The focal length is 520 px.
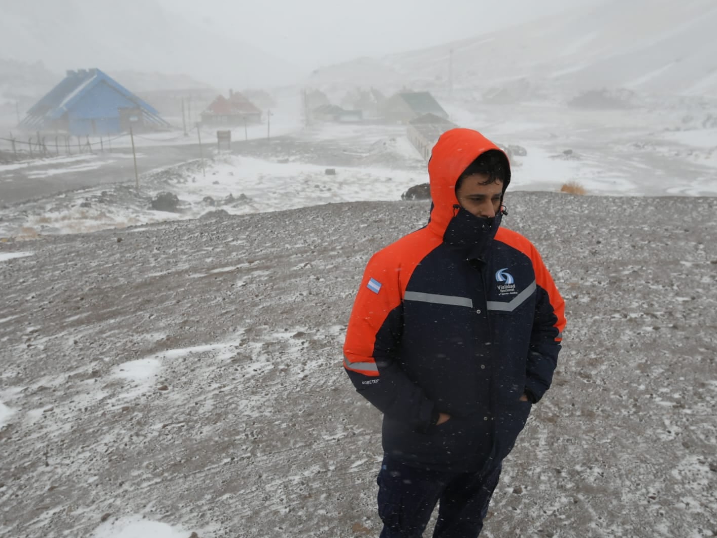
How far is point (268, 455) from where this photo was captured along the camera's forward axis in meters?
3.45

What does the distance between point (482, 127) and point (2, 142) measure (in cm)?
4859

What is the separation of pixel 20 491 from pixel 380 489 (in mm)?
2543

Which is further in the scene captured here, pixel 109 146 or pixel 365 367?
pixel 109 146

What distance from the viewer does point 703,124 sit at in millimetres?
54425

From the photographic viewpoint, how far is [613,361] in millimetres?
4518

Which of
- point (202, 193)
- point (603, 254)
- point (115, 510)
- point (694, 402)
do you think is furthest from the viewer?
point (202, 193)

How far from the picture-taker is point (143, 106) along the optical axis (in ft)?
187

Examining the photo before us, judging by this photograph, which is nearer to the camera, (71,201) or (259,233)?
(259,233)

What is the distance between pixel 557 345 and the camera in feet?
7.20

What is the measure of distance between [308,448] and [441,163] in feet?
7.90

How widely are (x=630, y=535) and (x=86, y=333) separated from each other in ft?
16.4

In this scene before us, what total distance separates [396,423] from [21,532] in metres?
2.40

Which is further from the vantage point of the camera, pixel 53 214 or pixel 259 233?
pixel 53 214

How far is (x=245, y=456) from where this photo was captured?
11.3 ft

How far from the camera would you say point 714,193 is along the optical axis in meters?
23.8

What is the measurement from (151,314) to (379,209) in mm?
4972

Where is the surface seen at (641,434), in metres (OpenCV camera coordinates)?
(1.92, 1.13, 3.57)

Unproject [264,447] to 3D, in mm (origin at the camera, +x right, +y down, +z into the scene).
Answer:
(-637, 1213, 3528)

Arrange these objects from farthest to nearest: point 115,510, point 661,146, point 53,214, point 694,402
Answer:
point 661,146
point 53,214
point 694,402
point 115,510

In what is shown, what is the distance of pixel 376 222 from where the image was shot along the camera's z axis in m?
8.85

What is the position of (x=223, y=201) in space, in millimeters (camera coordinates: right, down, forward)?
(-5453, -2704, 20906)

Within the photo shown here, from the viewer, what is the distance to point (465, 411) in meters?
1.93
